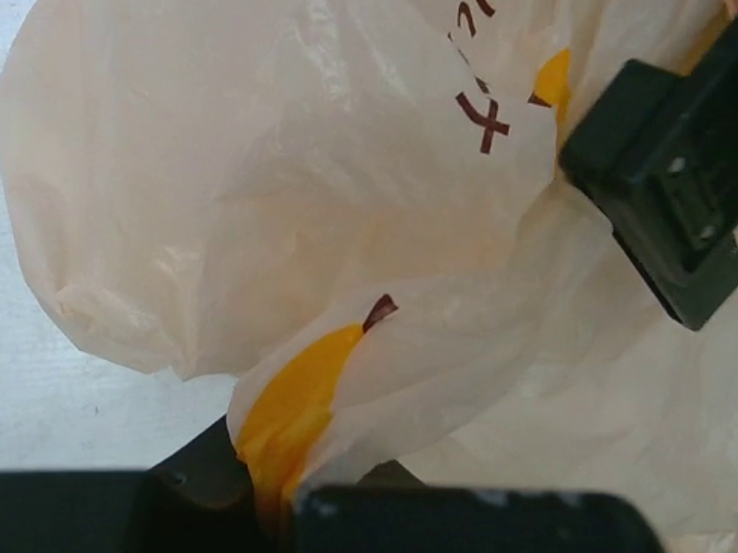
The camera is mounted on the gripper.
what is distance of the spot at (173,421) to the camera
Around 267 millimeters.
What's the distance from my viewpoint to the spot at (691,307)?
Around 157 millimeters.
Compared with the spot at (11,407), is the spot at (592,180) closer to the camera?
Yep.
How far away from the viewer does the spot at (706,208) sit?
Around 116 millimeters.
